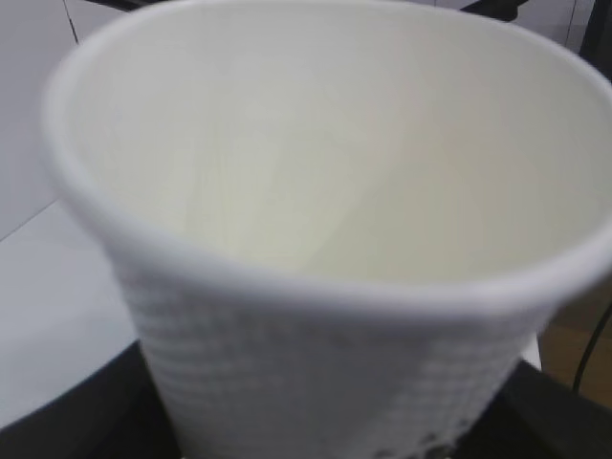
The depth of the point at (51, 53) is 22 in.
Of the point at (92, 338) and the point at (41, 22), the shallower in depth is the point at (92, 338).
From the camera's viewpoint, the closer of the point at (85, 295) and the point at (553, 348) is the point at (85, 295).
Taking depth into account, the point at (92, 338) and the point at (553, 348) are 45 in apart.
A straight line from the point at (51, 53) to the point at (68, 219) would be 8 in long.
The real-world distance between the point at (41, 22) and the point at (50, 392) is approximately 16 in.
